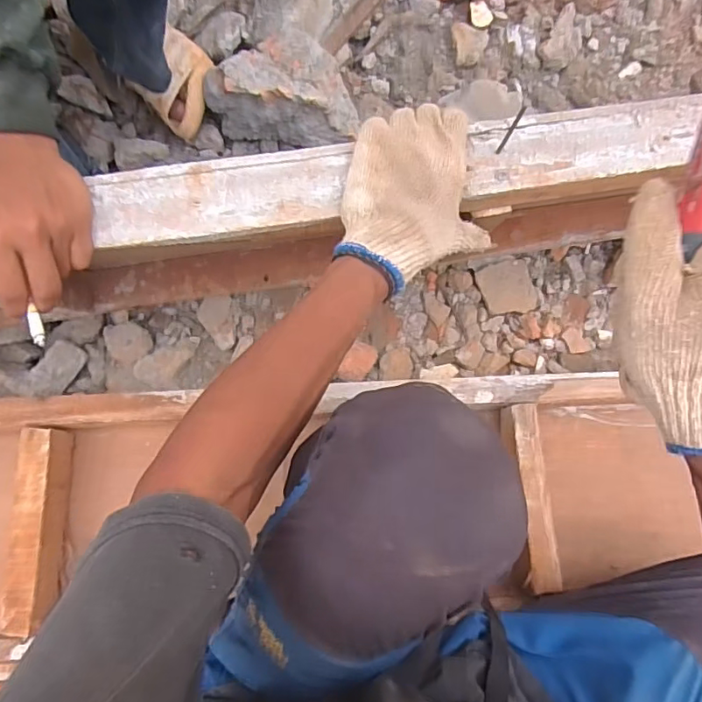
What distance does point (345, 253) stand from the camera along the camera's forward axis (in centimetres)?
40.2

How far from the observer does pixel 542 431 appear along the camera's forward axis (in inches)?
28.89

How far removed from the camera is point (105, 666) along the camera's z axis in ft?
0.636

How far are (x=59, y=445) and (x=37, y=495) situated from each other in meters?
0.070

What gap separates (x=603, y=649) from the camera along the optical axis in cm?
49.2

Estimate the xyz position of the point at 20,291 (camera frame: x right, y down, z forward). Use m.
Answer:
(-0.249, -0.045, 0.394)

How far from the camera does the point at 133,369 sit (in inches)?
28.37

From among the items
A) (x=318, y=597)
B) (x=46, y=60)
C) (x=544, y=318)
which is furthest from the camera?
(x=544, y=318)

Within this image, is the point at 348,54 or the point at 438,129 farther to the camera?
the point at 348,54

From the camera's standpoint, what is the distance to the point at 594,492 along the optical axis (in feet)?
2.303

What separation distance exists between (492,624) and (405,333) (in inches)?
16.29

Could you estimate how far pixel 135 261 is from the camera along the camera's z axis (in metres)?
0.673

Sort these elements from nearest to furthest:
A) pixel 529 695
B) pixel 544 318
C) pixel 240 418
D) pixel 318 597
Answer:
pixel 318 597, pixel 240 418, pixel 529 695, pixel 544 318

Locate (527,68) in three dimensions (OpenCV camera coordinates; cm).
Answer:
(28.1, -44.9, 83.4)

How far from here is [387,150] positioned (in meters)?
0.412

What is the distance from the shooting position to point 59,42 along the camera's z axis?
0.808m

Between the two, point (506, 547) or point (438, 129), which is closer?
point (506, 547)

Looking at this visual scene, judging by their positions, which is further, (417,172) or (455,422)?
(417,172)

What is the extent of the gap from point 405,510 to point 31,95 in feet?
1.329

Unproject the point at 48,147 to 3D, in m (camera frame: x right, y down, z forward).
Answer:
(-0.234, -0.158, 0.406)

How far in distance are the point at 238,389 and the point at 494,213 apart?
307 mm

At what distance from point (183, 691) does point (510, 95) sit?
821mm

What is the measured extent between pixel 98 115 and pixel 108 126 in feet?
0.124
